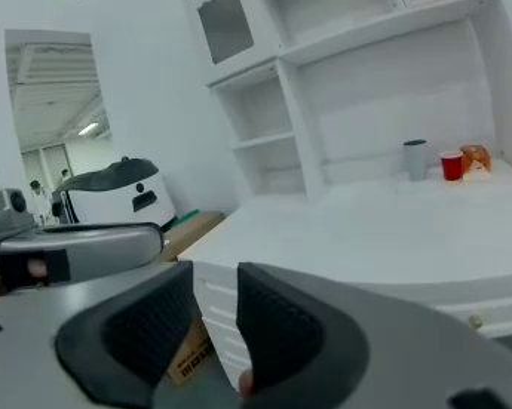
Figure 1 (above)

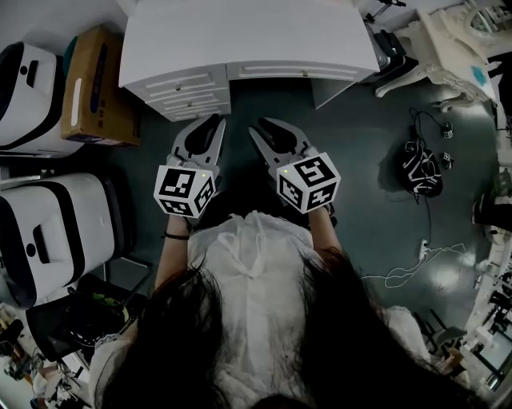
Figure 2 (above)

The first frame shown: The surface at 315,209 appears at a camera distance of 743 mm.
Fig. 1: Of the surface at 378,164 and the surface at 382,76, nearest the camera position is the surface at 382,76.
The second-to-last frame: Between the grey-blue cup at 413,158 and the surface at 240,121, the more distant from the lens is the surface at 240,121.
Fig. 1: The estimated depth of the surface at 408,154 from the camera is 666 mm.
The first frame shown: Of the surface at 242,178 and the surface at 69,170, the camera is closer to the surface at 242,178.
